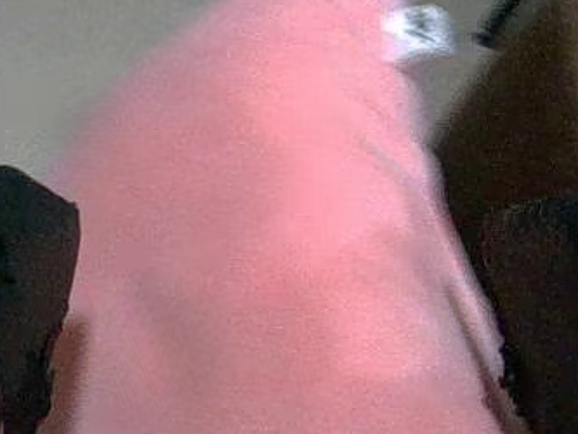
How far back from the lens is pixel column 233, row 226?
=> 125mm
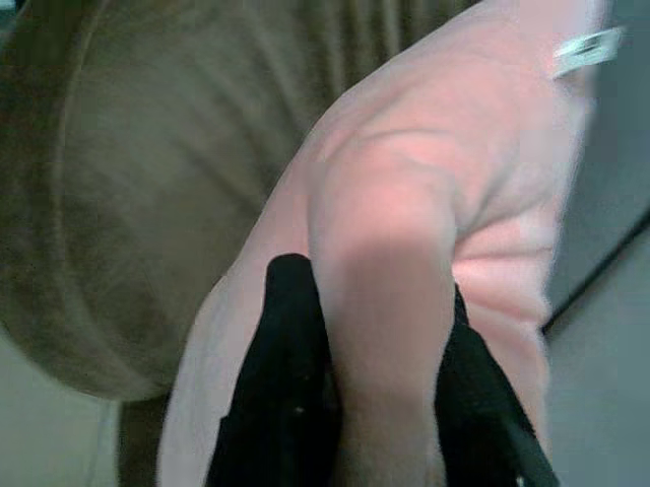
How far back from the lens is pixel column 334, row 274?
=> 67mm
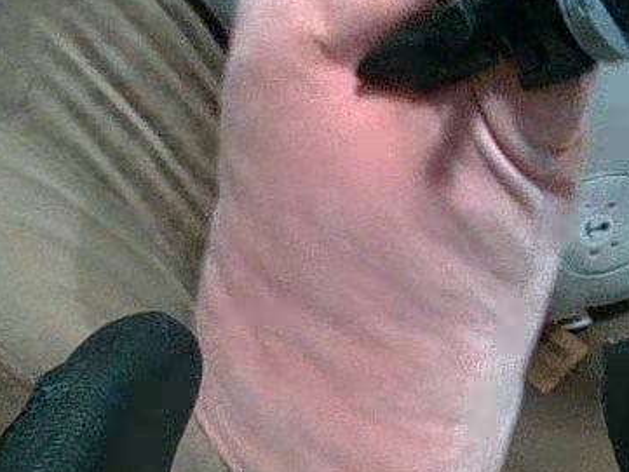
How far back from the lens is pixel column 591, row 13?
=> 234mm
